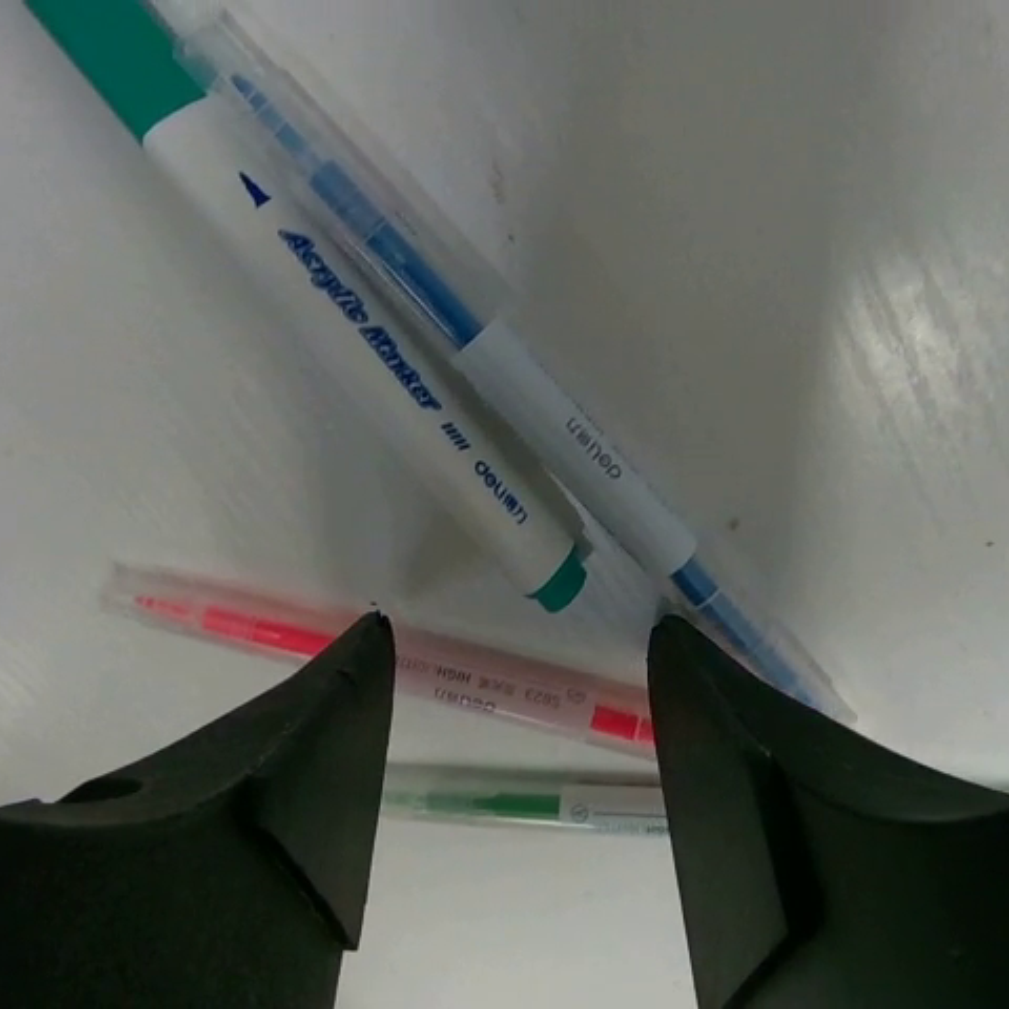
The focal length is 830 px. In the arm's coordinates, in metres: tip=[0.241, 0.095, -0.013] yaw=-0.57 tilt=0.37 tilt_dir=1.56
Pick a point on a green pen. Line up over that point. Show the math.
Green pen: at (421, 793)
Where the gripper would land: (525, 622)
Gap right in the image ≈ -0.024 m
Gap up in the image ≈ -0.052 m
Image right, in the arm's axes = (cos(yaw), sin(yaw)) = (cos(-0.57), sin(-0.57)) = (0.842, -0.540)
Image up, in the arm's axes = (-sin(yaw), cos(yaw)) = (0.540, 0.842)
Move = gap right × image right + gap up × image up = -0.024 × (0.842, -0.540) + (-0.052) × (0.540, 0.842) = (-0.048, -0.031) m
Target = tip + move = (0.241, 0.095) + (-0.048, -0.031) = (0.193, 0.064) m
Distance to move = √((-0.048)² + (-0.031)²) = 0.057 m
Lined up before the move (within 0.02 m)? 0.057 ≥ 0.02, so no
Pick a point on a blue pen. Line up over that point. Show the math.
Blue pen: at (333, 177)
Where the gripper would land: (525, 622)
Gap right in the image ≈ -0.027 m
Gap up in the image ≈ 0.077 m
Image right, in the arm's axes = (cos(yaw), sin(yaw)) = (cos(-0.57), sin(-0.57)) = (0.842, -0.540)
Image up, in the arm's axes = (-sin(yaw), cos(yaw)) = (0.540, 0.842)
Move = gap right × image right + gap up × image up = -0.027 × (0.842, -0.540) + 0.077 × (0.540, 0.842) = (0.019, 0.079) m
Target = tip + move = (0.241, 0.095) + (0.019, 0.079) = (0.260, 0.174) m
Distance to move = √(0.019² + 0.079²) = 0.081 m
Lined up before the move (within 0.02 m)? 0.081 ≥ 0.02, so no
